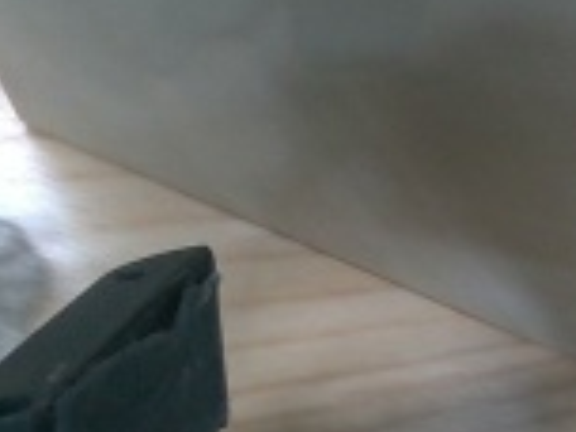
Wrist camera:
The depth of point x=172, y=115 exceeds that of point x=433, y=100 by 0.9 inches.
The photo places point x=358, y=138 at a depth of 3.2 inches.
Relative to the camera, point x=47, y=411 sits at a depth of 2.7 inches.
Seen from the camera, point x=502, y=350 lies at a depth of 4.9 inches.
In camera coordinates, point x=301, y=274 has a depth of 5.0 inches.
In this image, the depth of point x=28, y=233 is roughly 5.0 inches.
